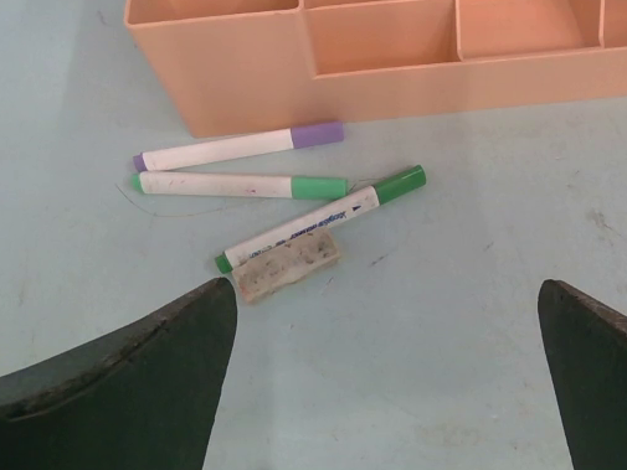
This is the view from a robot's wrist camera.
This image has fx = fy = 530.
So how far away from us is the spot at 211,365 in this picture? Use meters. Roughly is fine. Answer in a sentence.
The estimated depth of the spot at 211,365 from the camera is 0.14 m.
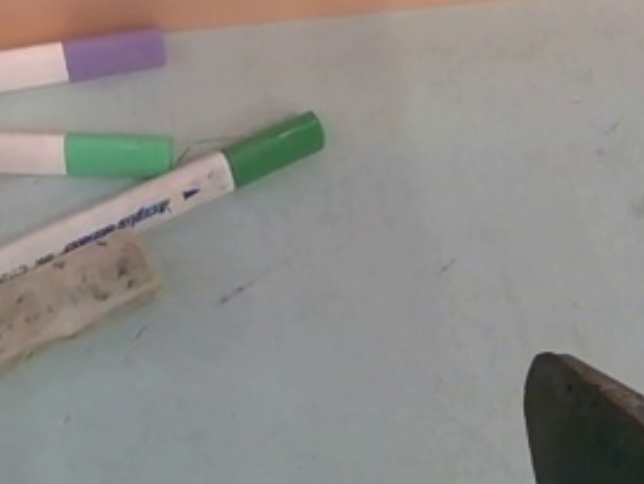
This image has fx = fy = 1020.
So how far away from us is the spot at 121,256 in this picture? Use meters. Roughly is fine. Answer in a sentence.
The estimated depth of the spot at 121,256 from the camera is 0.27 m.
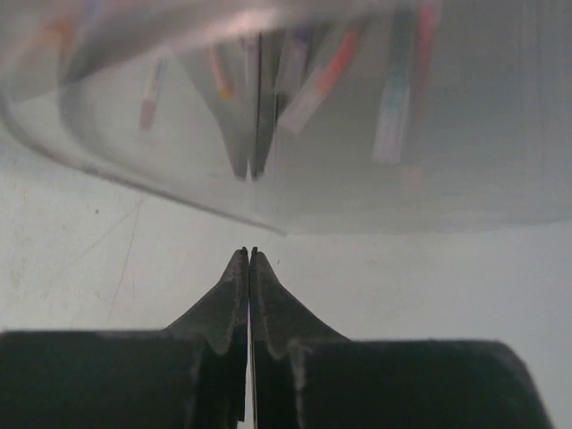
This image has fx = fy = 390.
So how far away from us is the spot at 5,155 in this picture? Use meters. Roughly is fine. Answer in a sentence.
The estimated depth of the spot at 5,155 from the camera is 0.38 m.
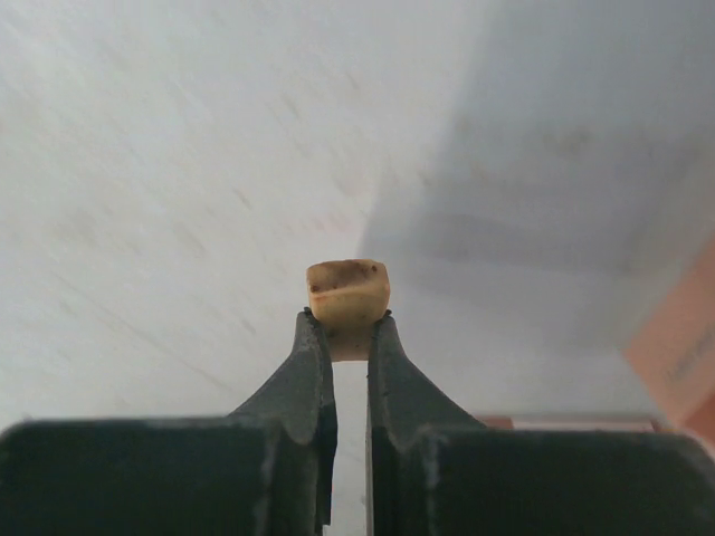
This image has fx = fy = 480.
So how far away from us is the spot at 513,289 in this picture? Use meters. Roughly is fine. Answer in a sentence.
The estimated depth of the spot at 513,289 from the camera is 0.20 m.
